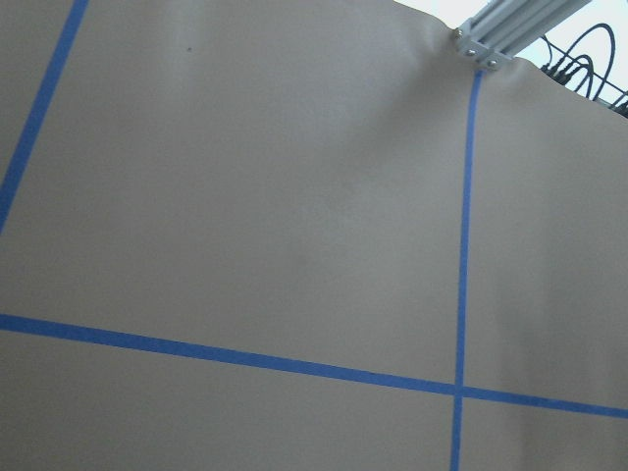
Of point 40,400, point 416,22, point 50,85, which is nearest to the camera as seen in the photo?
point 40,400

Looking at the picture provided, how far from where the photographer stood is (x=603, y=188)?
587 mm

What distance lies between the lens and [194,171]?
373 millimetres

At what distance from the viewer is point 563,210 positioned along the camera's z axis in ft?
1.80

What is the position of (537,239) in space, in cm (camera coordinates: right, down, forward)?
(25.5, 0.2, 51.9)

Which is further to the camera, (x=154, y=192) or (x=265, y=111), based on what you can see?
(x=265, y=111)

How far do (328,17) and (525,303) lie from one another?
1.199 ft

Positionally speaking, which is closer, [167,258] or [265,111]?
[167,258]

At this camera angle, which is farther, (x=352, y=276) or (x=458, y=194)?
(x=458, y=194)

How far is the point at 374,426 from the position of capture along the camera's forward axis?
39.1cm

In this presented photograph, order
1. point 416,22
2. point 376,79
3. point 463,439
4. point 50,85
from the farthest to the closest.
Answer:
point 416,22 → point 376,79 → point 463,439 → point 50,85

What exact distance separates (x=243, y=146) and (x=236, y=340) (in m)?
0.16

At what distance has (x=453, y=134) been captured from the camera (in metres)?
0.50

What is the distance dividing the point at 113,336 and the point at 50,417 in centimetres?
6.3

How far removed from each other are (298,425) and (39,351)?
7.73 inches

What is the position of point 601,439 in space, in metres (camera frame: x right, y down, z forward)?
(0.316, 0.222, 0.497)

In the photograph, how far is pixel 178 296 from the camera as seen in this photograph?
348 mm

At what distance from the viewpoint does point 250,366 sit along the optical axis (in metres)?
0.36

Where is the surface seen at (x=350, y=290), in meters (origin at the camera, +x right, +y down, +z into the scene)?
(0.033, 0.048, 0.408)

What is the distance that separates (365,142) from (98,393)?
31.3 centimetres

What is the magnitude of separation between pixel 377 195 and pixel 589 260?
11.77 inches

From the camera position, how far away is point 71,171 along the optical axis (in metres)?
0.34

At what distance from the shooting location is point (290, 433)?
361mm
